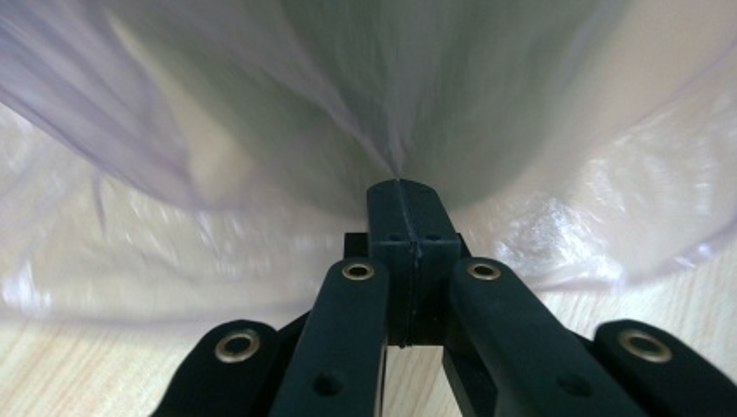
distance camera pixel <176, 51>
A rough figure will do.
16 centimeters
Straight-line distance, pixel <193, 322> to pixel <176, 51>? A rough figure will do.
11 centimeters
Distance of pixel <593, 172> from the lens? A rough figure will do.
14 centimeters
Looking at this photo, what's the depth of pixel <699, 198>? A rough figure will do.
13 centimeters
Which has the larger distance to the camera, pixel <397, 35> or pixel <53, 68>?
Pixel <53, 68>
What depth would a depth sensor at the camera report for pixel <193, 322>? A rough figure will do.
15 centimeters
